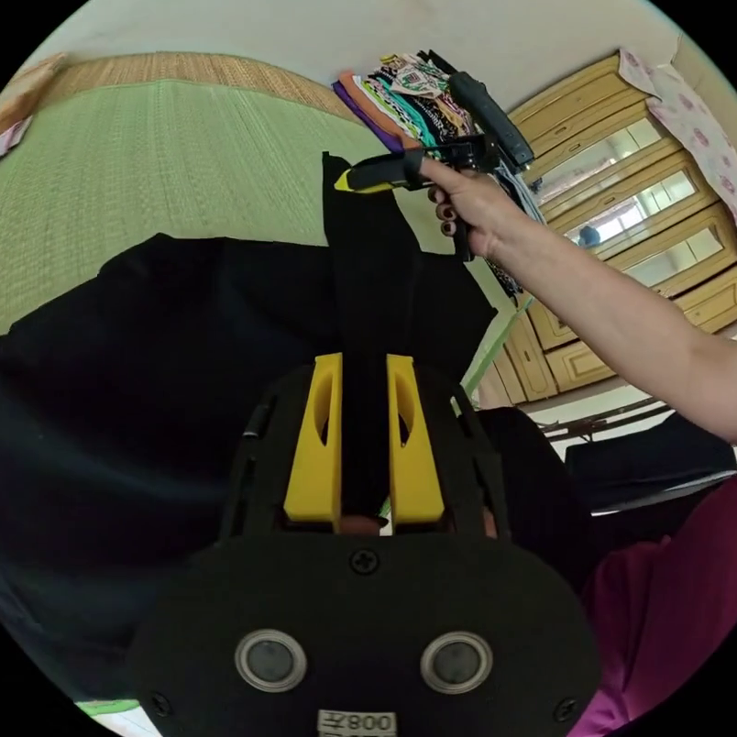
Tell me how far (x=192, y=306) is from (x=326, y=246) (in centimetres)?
20.8

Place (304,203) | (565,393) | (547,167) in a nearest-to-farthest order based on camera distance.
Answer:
(304,203), (547,167), (565,393)

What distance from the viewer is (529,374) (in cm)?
212.3

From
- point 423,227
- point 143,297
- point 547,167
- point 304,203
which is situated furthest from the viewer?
point 547,167

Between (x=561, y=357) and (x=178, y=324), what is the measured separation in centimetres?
244.3

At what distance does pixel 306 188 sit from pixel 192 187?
189 millimetres

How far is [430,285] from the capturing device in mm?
467

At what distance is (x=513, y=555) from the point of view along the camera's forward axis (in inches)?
1.80

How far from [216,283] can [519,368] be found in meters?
2.497

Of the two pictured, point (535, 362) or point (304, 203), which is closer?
point (304, 203)

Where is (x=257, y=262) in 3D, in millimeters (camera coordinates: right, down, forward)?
(-119, -114, 248)

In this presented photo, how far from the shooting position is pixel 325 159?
423 mm

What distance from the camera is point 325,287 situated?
0.299 m

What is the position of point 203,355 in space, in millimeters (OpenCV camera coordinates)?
(-139, -11, 190)

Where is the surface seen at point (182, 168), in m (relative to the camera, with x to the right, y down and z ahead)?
(-0.239, -0.259, 0.217)

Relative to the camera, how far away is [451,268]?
0.562m

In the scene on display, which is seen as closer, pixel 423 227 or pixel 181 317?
pixel 181 317

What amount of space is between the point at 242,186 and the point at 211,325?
22.3 centimetres

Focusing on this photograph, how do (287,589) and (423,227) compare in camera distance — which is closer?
(287,589)

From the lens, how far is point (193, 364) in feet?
0.600

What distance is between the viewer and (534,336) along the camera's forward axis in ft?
6.254

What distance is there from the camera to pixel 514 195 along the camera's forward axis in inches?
27.13

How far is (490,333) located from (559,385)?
6.587ft
